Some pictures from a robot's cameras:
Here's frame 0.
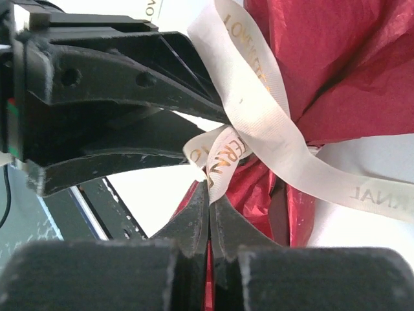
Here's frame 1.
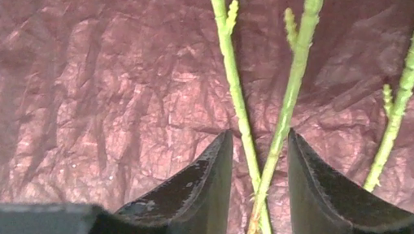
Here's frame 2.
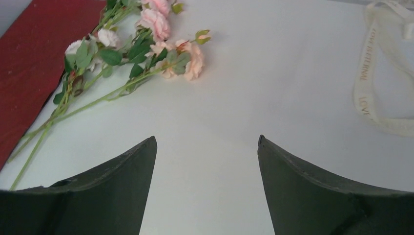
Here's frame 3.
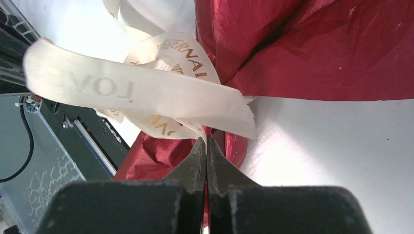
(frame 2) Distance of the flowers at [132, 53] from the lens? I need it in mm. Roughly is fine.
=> 455 mm.
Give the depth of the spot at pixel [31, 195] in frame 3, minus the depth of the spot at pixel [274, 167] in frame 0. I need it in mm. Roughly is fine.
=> 314 mm.
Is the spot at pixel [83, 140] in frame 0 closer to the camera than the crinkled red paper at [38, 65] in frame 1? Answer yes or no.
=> Yes.
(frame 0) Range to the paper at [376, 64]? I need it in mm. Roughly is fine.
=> 142 mm.
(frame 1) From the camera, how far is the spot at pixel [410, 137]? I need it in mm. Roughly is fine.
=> 150 mm.
